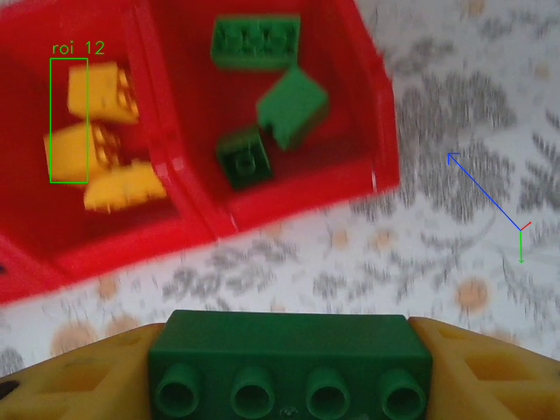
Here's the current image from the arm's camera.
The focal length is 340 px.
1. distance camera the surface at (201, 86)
around 25.8 cm
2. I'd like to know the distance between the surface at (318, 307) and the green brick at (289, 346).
around 16.8 cm
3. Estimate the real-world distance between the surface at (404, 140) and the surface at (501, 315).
around 13.2 cm
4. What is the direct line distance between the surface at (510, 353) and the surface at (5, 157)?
around 27.4 cm
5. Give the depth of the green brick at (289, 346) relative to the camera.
around 7.5 cm
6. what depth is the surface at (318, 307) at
around 23.6 cm
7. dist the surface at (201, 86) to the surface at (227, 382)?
around 23.2 cm
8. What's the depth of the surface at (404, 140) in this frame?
around 24.2 cm
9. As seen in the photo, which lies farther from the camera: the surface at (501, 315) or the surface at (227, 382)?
the surface at (501, 315)
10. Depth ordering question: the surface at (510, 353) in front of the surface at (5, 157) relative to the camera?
yes
